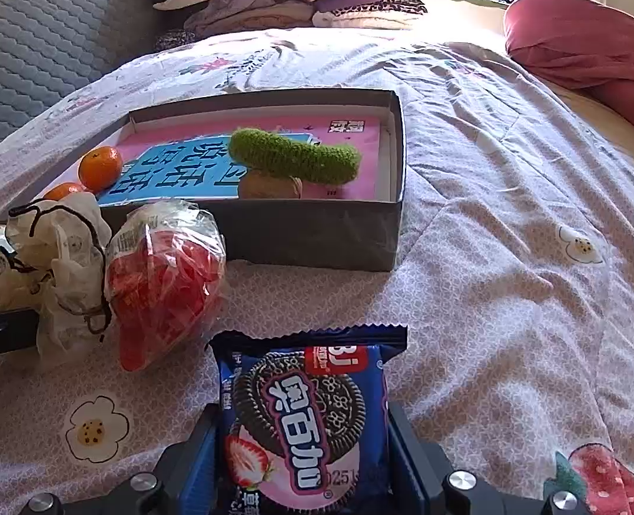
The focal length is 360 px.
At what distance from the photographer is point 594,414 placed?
0.102 m

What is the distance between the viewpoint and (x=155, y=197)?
9.50 inches

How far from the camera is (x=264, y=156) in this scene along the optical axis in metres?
0.181

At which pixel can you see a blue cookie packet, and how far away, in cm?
(305, 425), 9.4 cm

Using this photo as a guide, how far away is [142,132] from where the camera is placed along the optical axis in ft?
1.232

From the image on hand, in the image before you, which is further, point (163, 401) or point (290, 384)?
point (163, 401)

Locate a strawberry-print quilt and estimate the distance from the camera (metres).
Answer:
[514,272], 0.164 metres

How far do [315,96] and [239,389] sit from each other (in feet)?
1.032

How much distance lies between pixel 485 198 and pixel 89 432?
0.843ft

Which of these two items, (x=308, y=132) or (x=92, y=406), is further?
(x=308, y=132)

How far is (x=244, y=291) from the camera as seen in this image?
6.58 inches

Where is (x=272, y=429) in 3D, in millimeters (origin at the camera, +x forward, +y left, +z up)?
(94, 13, -49)

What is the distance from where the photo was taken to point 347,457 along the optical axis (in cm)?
8.8

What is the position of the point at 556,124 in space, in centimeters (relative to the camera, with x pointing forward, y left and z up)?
(34.8, -28.6, 17.4)

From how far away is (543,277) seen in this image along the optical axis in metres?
0.167

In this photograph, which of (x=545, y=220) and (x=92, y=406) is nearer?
(x=92, y=406)

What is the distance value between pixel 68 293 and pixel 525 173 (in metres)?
0.302

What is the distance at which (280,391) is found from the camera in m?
0.101

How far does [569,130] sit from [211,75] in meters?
0.529
